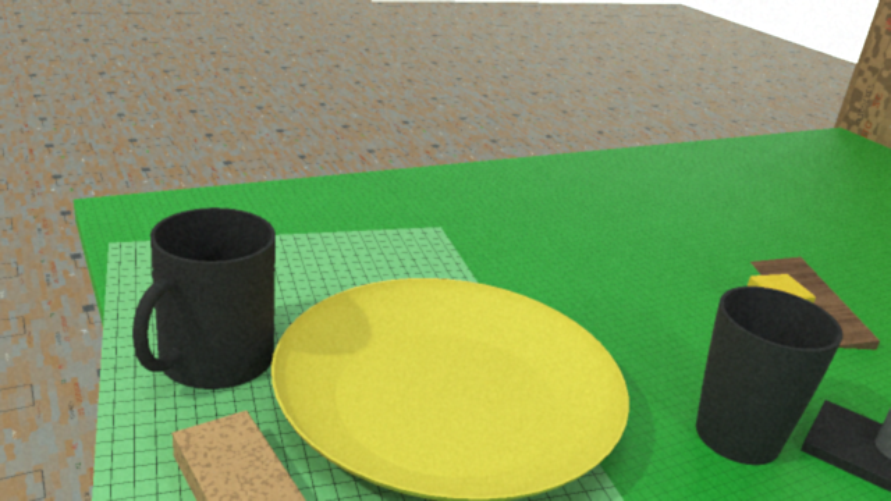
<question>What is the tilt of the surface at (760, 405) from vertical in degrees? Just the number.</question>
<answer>6</answer>
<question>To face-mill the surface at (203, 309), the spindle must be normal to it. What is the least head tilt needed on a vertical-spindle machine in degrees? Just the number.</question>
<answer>90</answer>
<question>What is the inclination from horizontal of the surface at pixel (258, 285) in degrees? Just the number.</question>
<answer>90</answer>
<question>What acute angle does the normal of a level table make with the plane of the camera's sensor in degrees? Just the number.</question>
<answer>28</answer>
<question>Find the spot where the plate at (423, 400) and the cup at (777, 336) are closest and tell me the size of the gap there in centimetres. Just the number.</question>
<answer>6</answer>
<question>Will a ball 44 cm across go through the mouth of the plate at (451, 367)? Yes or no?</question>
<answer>No.</answer>
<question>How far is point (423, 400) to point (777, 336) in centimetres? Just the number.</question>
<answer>27</answer>
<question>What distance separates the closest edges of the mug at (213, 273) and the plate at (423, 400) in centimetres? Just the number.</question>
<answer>1</answer>
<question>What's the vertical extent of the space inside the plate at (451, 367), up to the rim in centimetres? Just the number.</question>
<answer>3</answer>
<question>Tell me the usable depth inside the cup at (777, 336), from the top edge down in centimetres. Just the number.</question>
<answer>10</answer>
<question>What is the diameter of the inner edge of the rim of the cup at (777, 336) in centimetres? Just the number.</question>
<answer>8</answer>
